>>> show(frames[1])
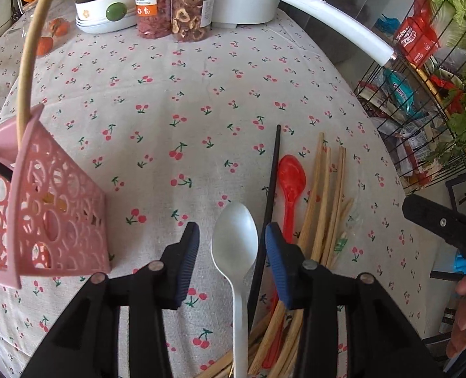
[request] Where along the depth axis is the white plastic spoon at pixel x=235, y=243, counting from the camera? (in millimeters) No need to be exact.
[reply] 137 millimeters.
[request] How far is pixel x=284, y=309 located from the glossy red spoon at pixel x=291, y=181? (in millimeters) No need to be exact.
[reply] My estimate is 105 millimeters.
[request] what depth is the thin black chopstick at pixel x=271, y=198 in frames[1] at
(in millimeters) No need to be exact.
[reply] That's 163 millimeters.
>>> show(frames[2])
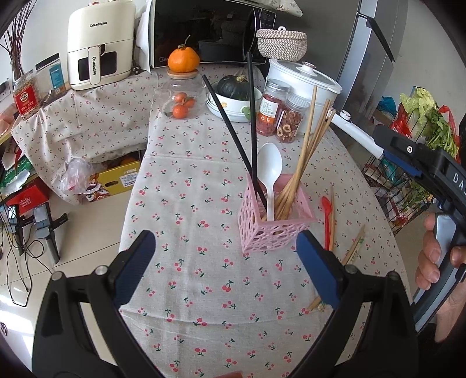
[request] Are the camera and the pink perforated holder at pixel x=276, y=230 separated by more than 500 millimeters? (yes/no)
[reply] no
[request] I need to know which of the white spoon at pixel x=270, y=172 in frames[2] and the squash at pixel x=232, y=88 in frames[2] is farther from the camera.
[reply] The squash is the more distant one.
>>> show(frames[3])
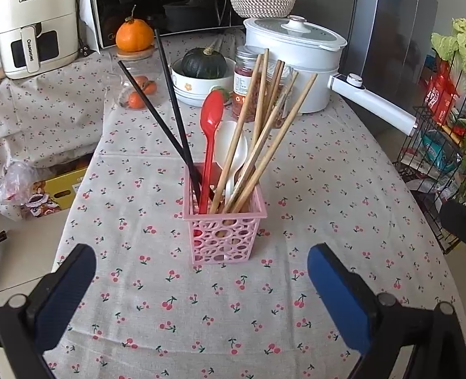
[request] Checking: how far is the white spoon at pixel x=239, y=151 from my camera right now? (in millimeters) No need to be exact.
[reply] Roughly 258 millimeters.
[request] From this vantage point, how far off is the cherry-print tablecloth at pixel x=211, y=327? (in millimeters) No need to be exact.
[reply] Its depth is about 243 millimeters.
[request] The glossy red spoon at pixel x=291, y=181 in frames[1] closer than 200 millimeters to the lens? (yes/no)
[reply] yes
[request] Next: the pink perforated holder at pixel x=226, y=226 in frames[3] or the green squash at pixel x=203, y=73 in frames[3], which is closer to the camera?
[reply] It looks like the pink perforated holder is nearer.
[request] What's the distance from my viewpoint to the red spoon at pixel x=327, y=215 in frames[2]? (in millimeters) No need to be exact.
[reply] Roughly 314 millimeters.
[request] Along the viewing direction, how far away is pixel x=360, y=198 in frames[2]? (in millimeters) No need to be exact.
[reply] It's about 361 millimeters away.
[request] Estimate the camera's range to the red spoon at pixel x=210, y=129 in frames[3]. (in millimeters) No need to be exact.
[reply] The red spoon at pixel x=210, y=129 in frames[3] sits about 245 millimeters away.
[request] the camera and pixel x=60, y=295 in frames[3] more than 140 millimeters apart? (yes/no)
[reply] no
